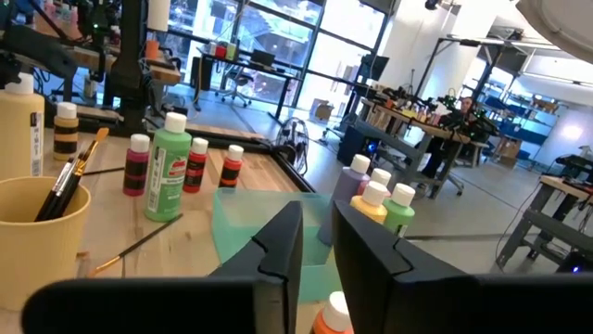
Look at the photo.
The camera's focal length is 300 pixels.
Query: Along the horizontal axis, is the yellow bottle at [367, 203] to the left of the gripper?
Result: no
Query: Quick check: is the gripper on the right side of the white cap at [402, 196]?
Result: no
